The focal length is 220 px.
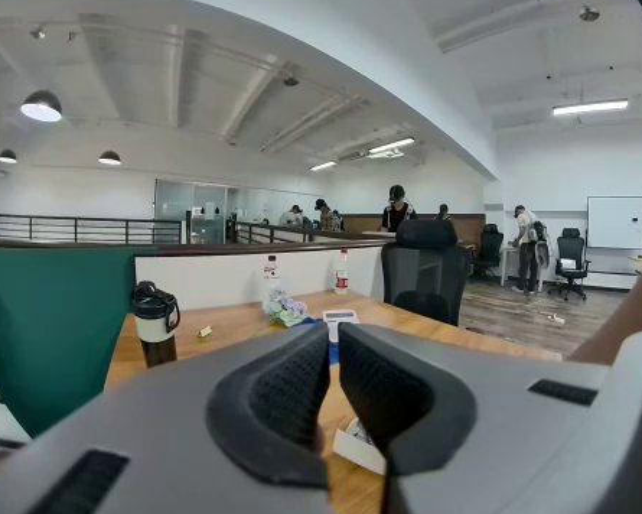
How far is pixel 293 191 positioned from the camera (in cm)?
501.7

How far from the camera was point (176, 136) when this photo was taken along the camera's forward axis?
13.095 ft

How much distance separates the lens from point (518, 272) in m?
3.235

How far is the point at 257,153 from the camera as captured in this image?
4.759 m

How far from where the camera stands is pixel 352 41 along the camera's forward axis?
38.59 inches

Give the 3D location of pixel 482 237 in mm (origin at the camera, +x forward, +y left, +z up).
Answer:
(3648, -3139, 286)

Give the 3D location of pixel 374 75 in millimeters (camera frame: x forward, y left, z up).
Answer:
(1116, -353, 1188)

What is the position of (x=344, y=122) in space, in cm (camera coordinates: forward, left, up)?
(359.6, -42.9, 253.2)

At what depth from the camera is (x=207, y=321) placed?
0.694 meters

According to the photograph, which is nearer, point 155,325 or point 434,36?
point 155,325

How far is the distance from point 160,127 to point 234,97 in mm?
2131

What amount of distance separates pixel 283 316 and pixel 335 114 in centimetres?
382.4

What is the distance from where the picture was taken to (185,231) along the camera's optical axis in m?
4.544

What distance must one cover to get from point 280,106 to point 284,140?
1057 millimetres

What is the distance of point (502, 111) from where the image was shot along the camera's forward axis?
7.838 ft

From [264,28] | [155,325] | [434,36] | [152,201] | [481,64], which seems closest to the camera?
[155,325]

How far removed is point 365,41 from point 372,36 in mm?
128

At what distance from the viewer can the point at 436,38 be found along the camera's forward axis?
1.469 metres

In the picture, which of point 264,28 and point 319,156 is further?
point 319,156

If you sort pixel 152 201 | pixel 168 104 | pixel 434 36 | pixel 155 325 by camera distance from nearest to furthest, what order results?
1. pixel 155 325
2. pixel 434 36
3. pixel 168 104
4. pixel 152 201

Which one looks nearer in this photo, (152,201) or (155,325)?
(155,325)

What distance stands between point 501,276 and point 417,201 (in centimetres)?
226.8

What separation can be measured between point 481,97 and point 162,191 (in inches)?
253.35
